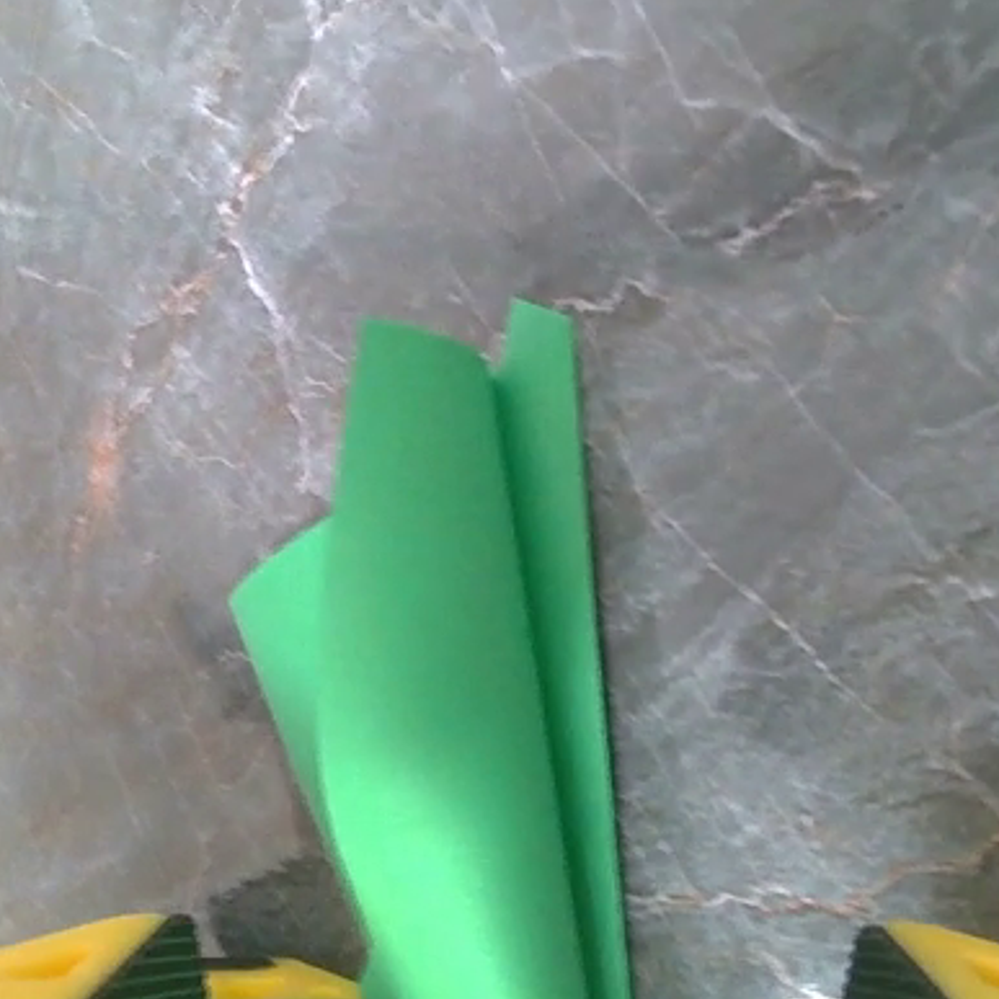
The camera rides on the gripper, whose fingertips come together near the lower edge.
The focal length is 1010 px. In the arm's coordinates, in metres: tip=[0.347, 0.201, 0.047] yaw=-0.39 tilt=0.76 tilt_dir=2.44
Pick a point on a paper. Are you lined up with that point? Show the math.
Paper: at (489, 829)
Spot straight below the gripper: (706, 844)
Gap right in the picture ≈ -0.017 m
Gap up in the picture ≈ 0.003 m
Picture right, in the arm's axes = (cos(yaw), sin(yaw)) = (cos(-0.39), sin(-0.39)) = (0.925, -0.380)
Picture up, in the arm's axes = (-sin(yaw), cos(yaw)) = (0.380, 0.925)
Move = gap right × picture right + gap up × picture up = -0.017 × (0.925, -0.380) + 0.003 × (0.380, 0.925) = (-0.015, 0.009) m
Goal = tip + move = (0.347, 0.201) + (-0.015, 0.009) = (0.332, 0.210) m
Distance to move = √((-0.015)² + 0.009²) = 0.017 m
Lined up (within 0.02 m)? 0.017 < 0.02, so yes
